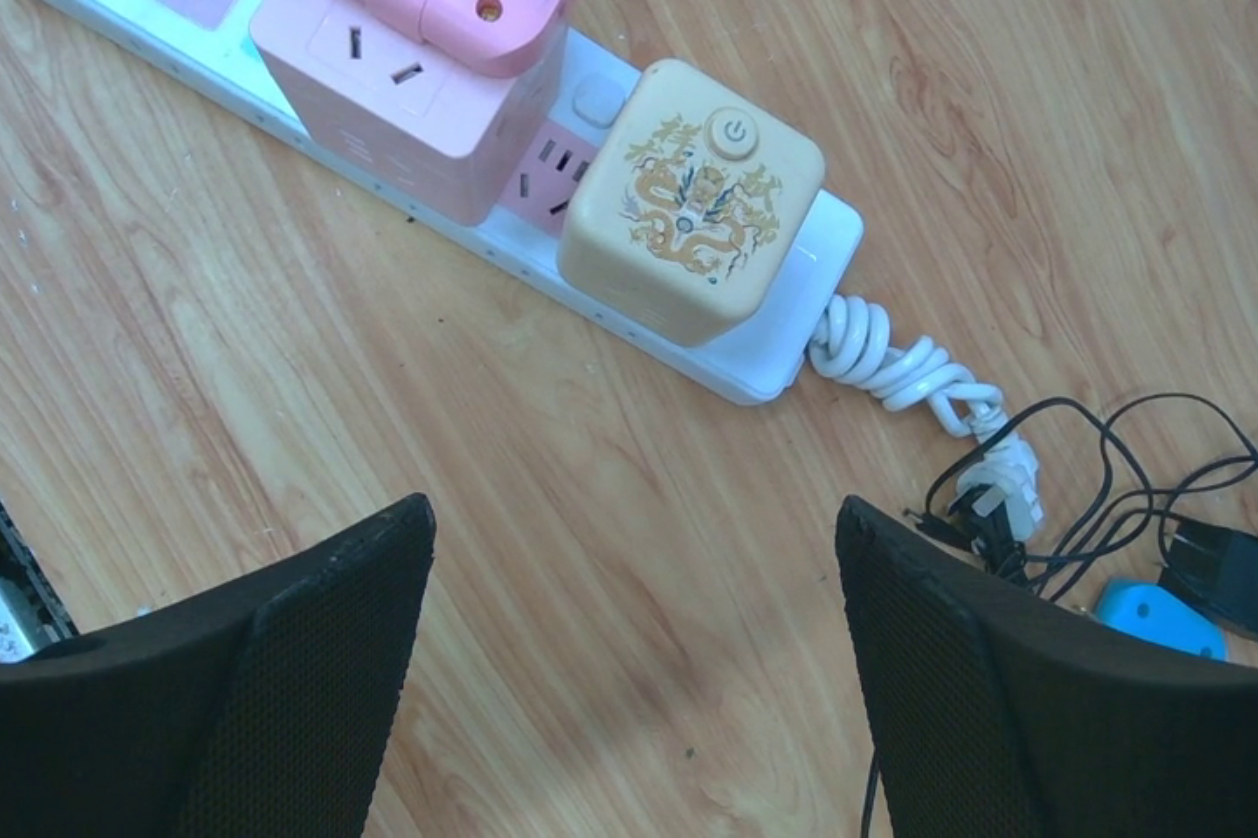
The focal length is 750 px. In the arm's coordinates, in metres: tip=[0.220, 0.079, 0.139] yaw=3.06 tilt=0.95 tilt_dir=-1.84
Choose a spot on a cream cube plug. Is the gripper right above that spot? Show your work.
Cream cube plug: pixel (687, 210)
Spot straight below the gripper: (560, 489)
Offset right in the picture ≈ 0.022 m
Offset up in the picture ≈ 0.075 m
Picture right, in the arm's axes = (cos(yaw), sin(yaw)) = (cos(3.06), sin(3.06)) = (-0.997, 0.082)
Picture up, in the arm's axes = (-sin(yaw), cos(yaw)) = (-0.082, -0.997)
Move = offset right × picture right + offset up × picture up = 0.022 × (-0.997, 0.082) + 0.075 × (-0.082, -0.997) = (-0.028, -0.073) m
Target = tip + move = (0.220, 0.079) + (-0.028, -0.073) = (0.192, 0.006) m
Distance to move = √((-0.028)² + (-0.073)²) = 0.078 m
Lined up (within 0.02 m)? 0.078 ≥ 0.02, so no
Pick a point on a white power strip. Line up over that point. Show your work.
White power strip: pixel (743, 365)
Spot straight below the gripper: (560, 489)
Offset right in the picture ≈ 0.058 m
Offset up in the picture ≈ 0.043 m
Picture right, in the arm's axes = (cos(yaw), sin(yaw)) = (cos(3.06), sin(3.06)) = (-0.997, 0.082)
Picture up, in the arm's axes = (-sin(yaw), cos(yaw)) = (-0.082, -0.997)
Move = offset right × picture right + offset up × picture up = 0.058 × (-0.997, 0.082) + 0.043 × (-0.082, -0.997) = (-0.061, -0.038) m
Target = tip + move = (0.220, 0.079) + (-0.061, -0.038) = (0.159, 0.041) m
Distance to move = √((-0.061)² + (-0.038)²) = 0.072 m
Lined up to begin with (within 0.02 m)? 0.072 ≥ 0.02, so no
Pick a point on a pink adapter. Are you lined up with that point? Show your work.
Pink adapter: pixel (430, 123)
Spot straight below the gripper: (560, 489)
Offset right in the picture ≈ -0.043 m
Offset up in the picture ≈ 0.092 m
Picture right, in the arm's axes = (cos(yaw), sin(yaw)) = (cos(3.06), sin(3.06)) = (-0.997, 0.082)
Picture up, in the arm's axes = (-sin(yaw), cos(yaw)) = (-0.082, -0.997)
Move = offset right × picture right + offset up × picture up = -0.043 × (-0.997, 0.082) + 0.092 × (-0.082, -0.997) = (0.035, -0.095) m
Target = tip + move = (0.220, 0.079) + (0.035, -0.095) = (0.255, -0.016) m
Distance to move = √(0.035² + (-0.095)²) = 0.101 m
Lined up (within 0.02 m)? 0.101 ≥ 0.02, so no
